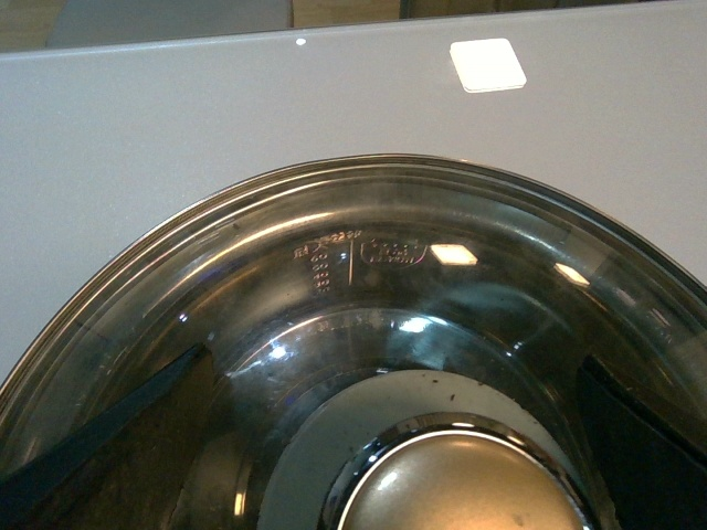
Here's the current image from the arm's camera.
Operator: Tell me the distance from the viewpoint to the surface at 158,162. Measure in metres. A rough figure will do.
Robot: Somewhere near 0.35 metres.
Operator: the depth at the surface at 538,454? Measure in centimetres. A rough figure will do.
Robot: 7 centimetres or so.
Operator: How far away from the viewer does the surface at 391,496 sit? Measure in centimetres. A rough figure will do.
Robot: Looks like 7 centimetres.
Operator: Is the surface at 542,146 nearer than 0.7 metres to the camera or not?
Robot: yes
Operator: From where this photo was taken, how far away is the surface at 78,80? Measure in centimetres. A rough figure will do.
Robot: The camera is 39 centimetres from the surface at 78,80.
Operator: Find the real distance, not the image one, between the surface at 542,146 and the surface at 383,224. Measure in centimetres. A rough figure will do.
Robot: Best guess: 27 centimetres.
